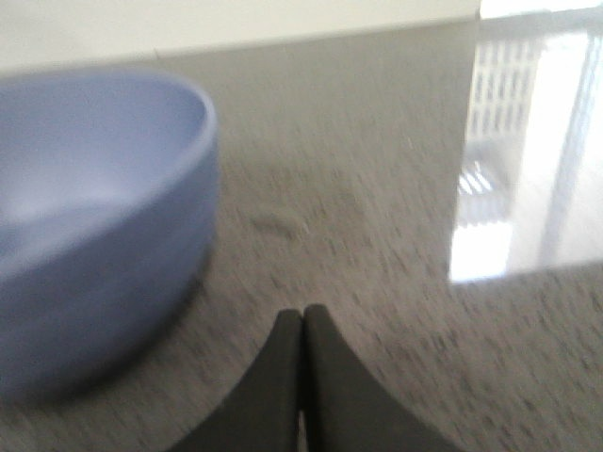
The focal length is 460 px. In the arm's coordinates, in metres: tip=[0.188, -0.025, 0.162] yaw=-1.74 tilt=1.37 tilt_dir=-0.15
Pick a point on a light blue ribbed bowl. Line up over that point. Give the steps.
Light blue ribbed bowl: pixel (109, 151)
Spot straight below the gripper: (323, 439)
Offset right in the picture ≈ -0.092 m
Offset up in the picture ≈ 0.126 m
Picture right, in the arm's axes = (cos(yaw), sin(yaw)) = (cos(-1.74), sin(-1.74)) = (-0.168, -0.986)
Picture up, in the arm's axes = (-sin(yaw), cos(yaw)) = (0.986, -0.168)
Move = offset right × picture right + offset up × picture up = -0.092 × (-0.168, -0.986) + 0.126 × (0.986, -0.168) = (0.140, 0.070) m
New position = tip + move = (0.188, -0.025) + (0.140, 0.070) = (0.328, 0.045) m
Distance to move = √(0.140² + 0.070²) = 0.157 m
Lined up to begin with (within 0.02 m)? 0.157 ≥ 0.02, so no
